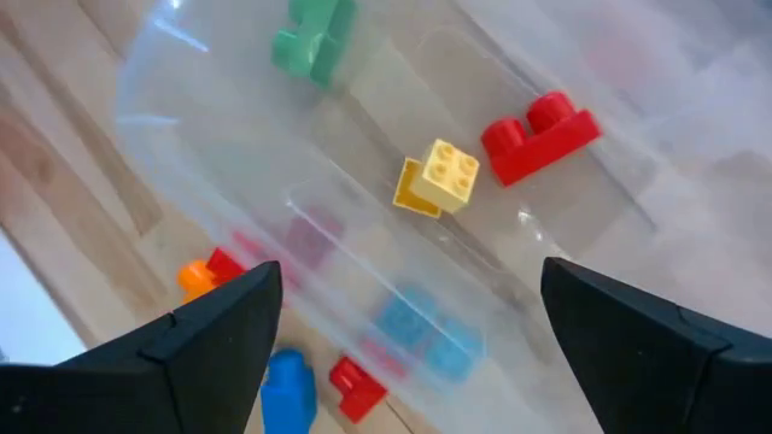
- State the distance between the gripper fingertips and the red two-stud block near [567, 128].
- approx. 17.0 cm
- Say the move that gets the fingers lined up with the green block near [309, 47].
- 5.9 cm left, then 6.8 cm up
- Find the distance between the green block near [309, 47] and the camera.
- approx. 25.4 cm
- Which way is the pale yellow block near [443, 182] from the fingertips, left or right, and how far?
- 2.4 cm right
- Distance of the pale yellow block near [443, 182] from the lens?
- approx. 23.1 cm
